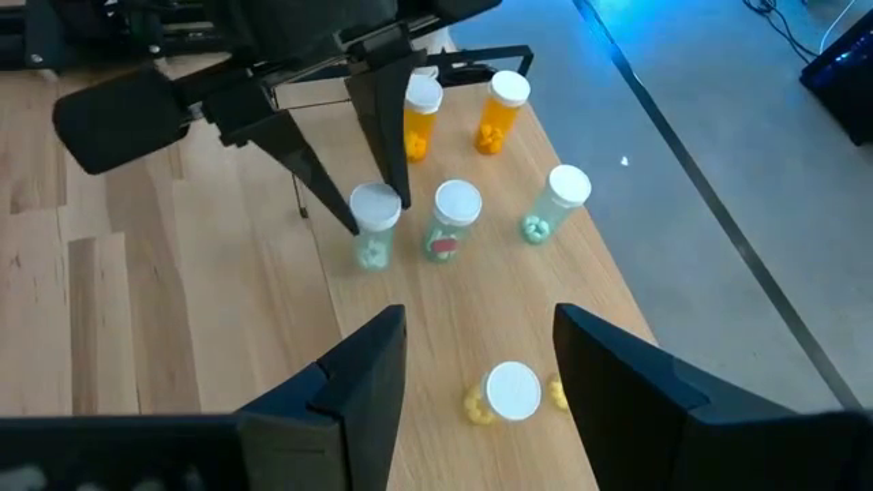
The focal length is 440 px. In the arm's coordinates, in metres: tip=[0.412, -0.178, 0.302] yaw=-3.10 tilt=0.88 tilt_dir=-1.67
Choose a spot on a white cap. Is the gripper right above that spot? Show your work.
White cap: pixel (374, 202)
Spot straight below the gripper: (414, 417)
Gap right in the picture ≈ -0.032 m
Gap up in the picture ≈ 0.092 m
Picture right, in the arm's axes = (cos(yaw), sin(yaw)) = (cos(-3.10), sin(-3.10)) = (-0.999, -0.042)
Picture up, in the arm's axes = (-sin(yaw), cos(yaw)) = (0.042, -0.999)
Move = gap right × picture right + gap up × picture up = -0.032 × (-0.999, -0.042) + 0.092 × (0.042, -0.999) = (0.036, -0.091) m
New position = tip + move = (0.412, -0.178) + (0.036, -0.091) = (0.448, -0.269) m
Distance to move = √(0.036² + (-0.091)²) = 0.098 m
Lined up (within 0.02 m)? 0.098 ≥ 0.02, so no
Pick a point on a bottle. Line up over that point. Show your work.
Bottle: pixel (508, 87)
Spot straight below the gripper: (414, 417)
Gap right in the picture ≈ 0.046 m
Gap up in the picture ≈ 0.197 m
Picture right, in the arm's axes = (cos(yaw), sin(yaw)) = (cos(-3.10), sin(-3.10)) = (-0.999, -0.042)
Picture up, in the arm's axes = (-sin(yaw), cos(yaw)) = (0.042, -0.999)
Move = gap right × picture right + gap up × picture up = 0.046 × (-0.999, -0.042) + 0.197 × (0.042, -0.999) = (-0.038, -0.199) m
New position = tip + move = (0.412, -0.178) + (-0.038, -0.199) = (0.374, -0.377) m
Distance to move = √((-0.038)² + (-0.199)²) = 0.203 m
Already lined up (within 0.02 m)? 0.203 ≥ 0.02, so no
